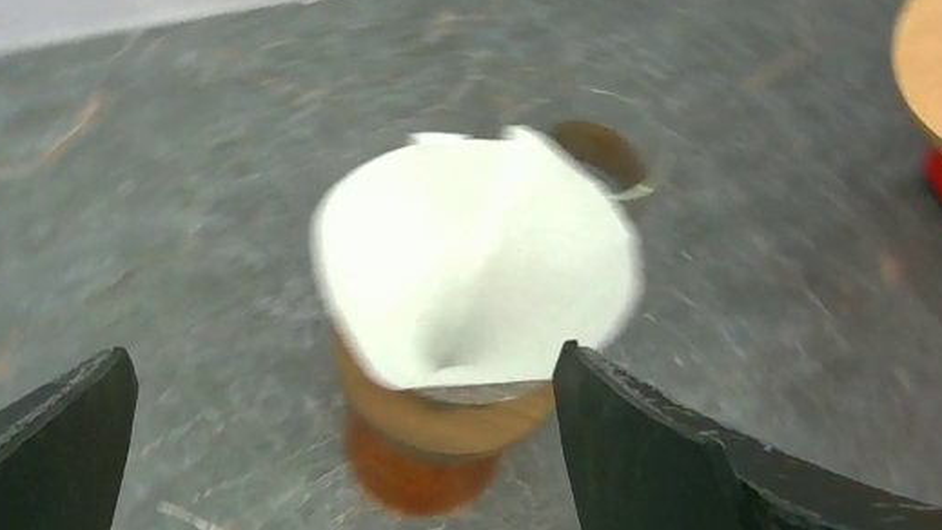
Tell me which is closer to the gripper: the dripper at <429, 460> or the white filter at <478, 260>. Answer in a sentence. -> That's the white filter.
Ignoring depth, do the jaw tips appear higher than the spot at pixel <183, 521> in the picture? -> Yes.
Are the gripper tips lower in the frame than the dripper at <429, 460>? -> No.
